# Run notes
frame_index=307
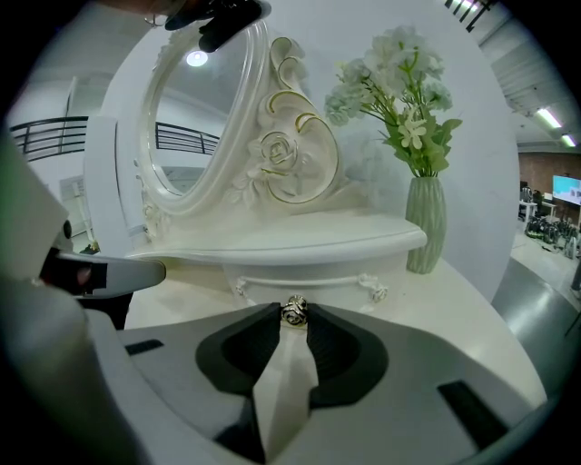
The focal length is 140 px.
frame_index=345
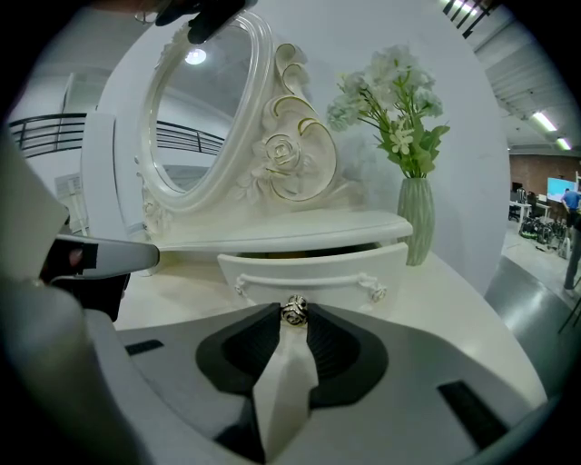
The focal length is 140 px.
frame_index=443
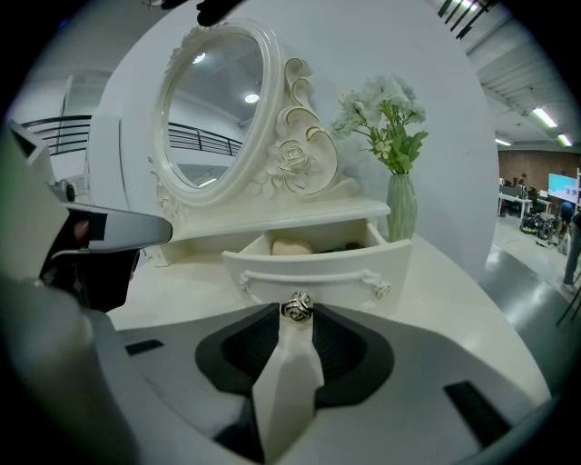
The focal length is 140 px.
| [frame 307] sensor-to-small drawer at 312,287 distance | 10.6 cm |
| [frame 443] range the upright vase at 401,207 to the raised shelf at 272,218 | 20.5 cm |
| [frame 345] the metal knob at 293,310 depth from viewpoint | 9.8 cm |
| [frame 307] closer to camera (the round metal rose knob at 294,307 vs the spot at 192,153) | the round metal rose knob at 294,307 |
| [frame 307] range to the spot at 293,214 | 21.7 cm |
